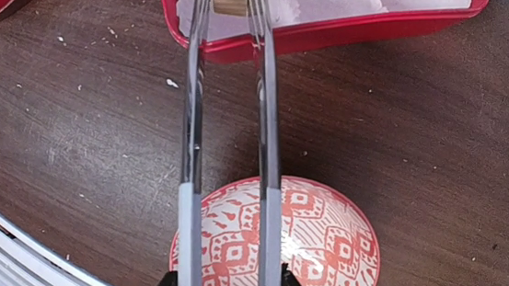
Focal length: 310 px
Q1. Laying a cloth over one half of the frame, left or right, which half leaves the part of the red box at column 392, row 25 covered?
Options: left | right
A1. right

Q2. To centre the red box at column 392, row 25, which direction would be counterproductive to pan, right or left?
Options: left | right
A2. left

